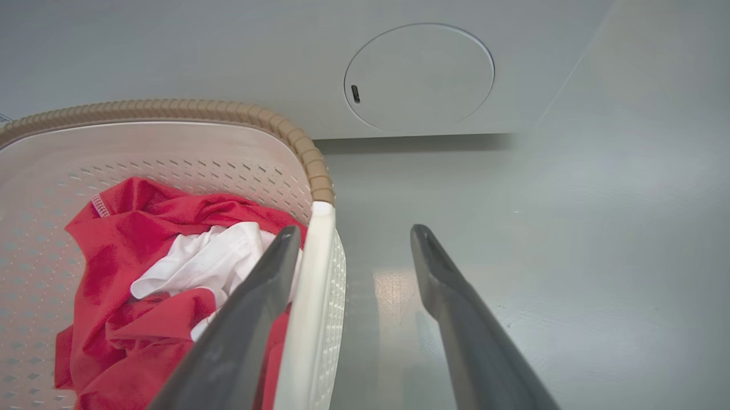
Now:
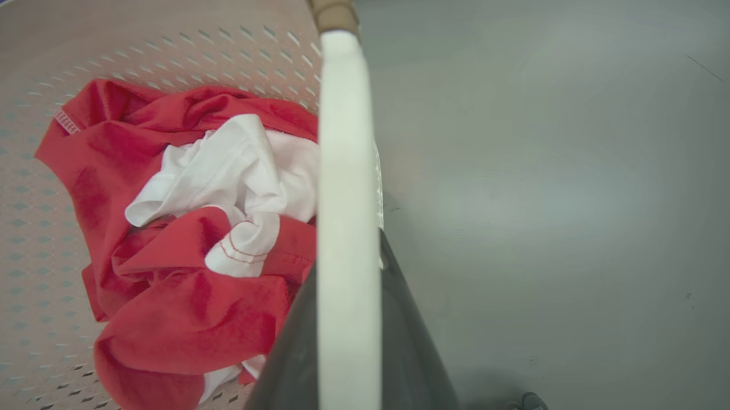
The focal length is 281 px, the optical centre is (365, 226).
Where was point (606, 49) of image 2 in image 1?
[607, 338]
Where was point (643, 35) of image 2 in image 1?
[655, 322]
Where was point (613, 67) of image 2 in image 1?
[622, 370]
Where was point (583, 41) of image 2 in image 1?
[573, 322]
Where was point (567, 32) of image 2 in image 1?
[550, 306]
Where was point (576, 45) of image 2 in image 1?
[565, 329]
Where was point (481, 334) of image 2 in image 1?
out of view
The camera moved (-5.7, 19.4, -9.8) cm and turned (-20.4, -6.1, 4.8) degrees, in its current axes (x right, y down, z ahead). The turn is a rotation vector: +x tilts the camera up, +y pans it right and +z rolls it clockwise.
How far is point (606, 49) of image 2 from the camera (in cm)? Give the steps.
Same point in image 1: (607, 338)
Lens distortion: too large to triangulate
Depth ≈ 30.0 cm
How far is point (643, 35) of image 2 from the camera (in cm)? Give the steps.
Same point in image 1: (655, 322)
Lens distortion: too large to triangulate
Depth ≈ 29.0 cm
